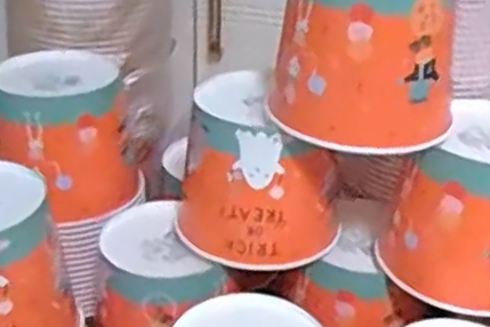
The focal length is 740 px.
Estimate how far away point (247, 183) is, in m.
0.619
